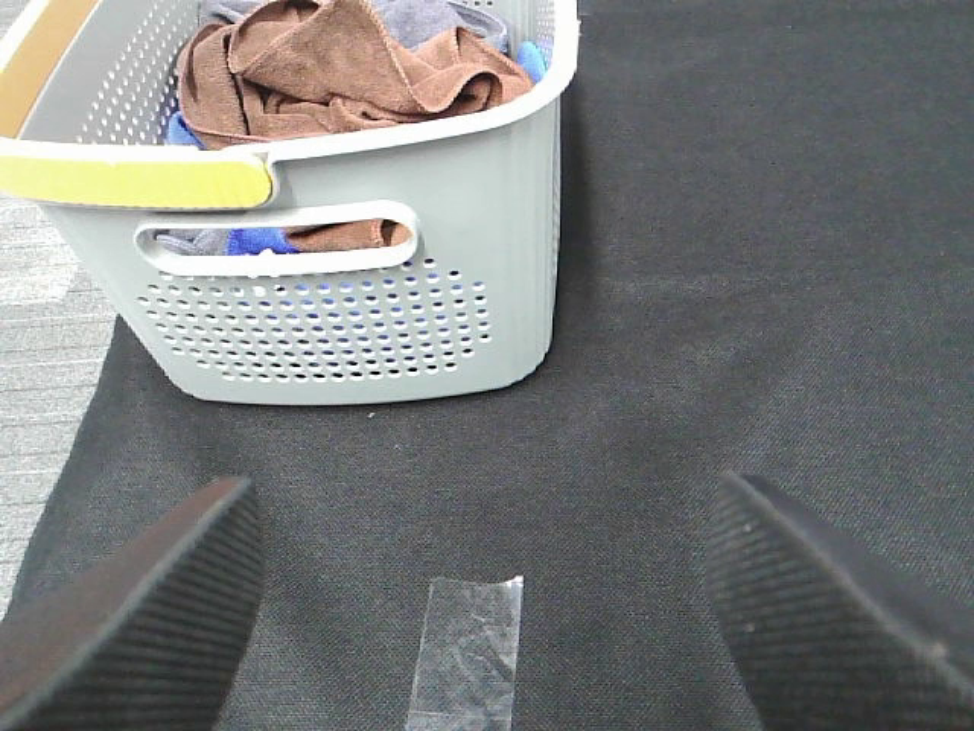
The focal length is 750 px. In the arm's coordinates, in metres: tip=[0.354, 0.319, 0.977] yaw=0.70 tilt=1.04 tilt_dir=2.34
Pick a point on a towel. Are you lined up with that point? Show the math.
Towel: pixel (329, 69)
Spot straight below the gripper: below the image
Offset right in the image ≈ -0.107 m
Offset up in the image ≈ 0.357 m
Image right, in the arm's axes = (cos(yaw), sin(yaw)) = (cos(0.70), sin(0.70)) = (0.765, 0.644)
Image up, in the arm's axes = (-sin(yaw), cos(yaw)) = (-0.644, 0.765)
Move = offset right × image right + offset up × image up = -0.107 × (0.765, 0.644) + 0.357 × (-0.644, 0.765) = (-0.312, 0.204) m
Goal = tip + move = (0.354, 0.319) + (-0.312, 0.204) = (0.042, 0.523) m
Distance to move = √((-0.312)² + 0.204²) = 0.373 m
Lined up (within 0.02 m)? 0.373 ≥ 0.02, so no
